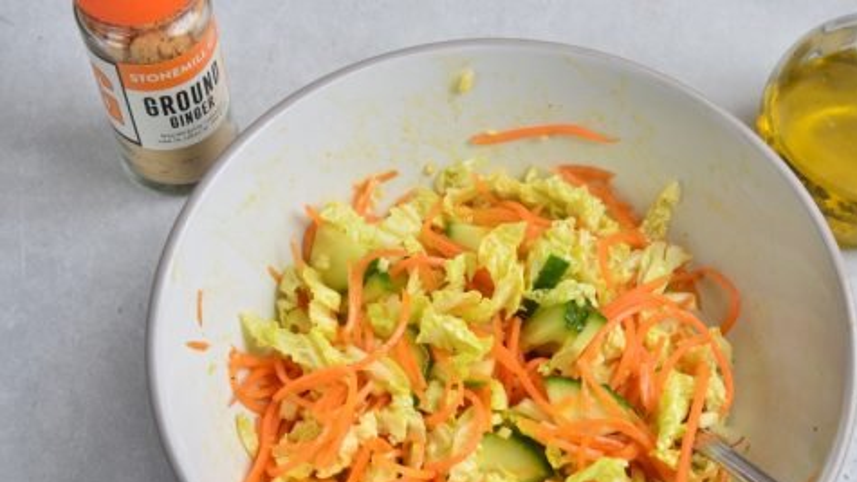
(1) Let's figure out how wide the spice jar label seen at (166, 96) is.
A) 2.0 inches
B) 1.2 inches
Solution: A) 2.0 inches
